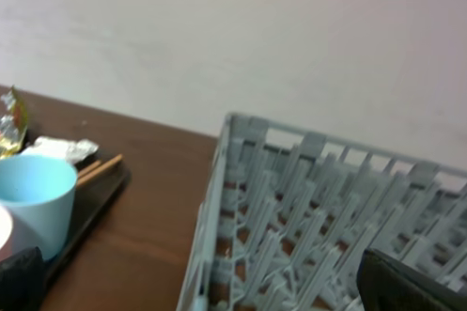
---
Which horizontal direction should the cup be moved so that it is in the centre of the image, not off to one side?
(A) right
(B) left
A
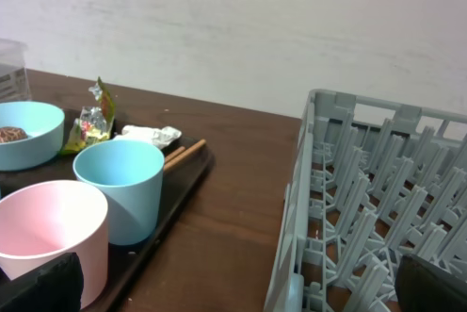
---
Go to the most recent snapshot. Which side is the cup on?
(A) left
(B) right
A
